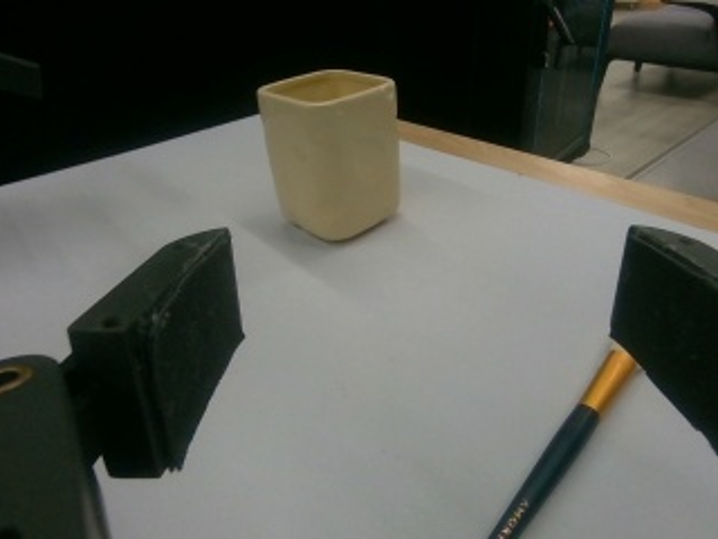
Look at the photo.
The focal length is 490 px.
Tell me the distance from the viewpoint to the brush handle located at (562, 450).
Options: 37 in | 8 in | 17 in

8 in

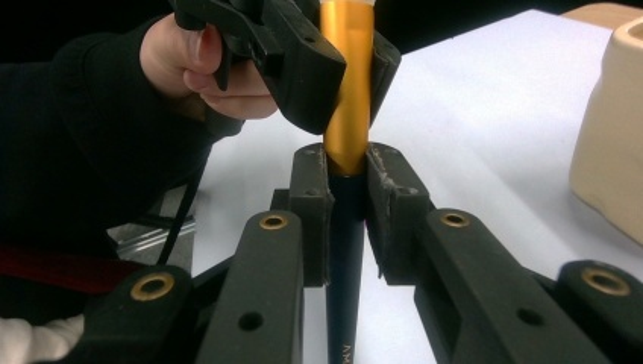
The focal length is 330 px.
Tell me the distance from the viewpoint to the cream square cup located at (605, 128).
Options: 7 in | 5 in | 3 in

7 in

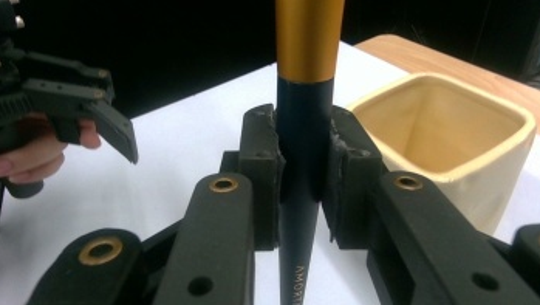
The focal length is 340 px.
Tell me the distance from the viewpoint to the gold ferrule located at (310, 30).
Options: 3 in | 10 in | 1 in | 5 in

3 in

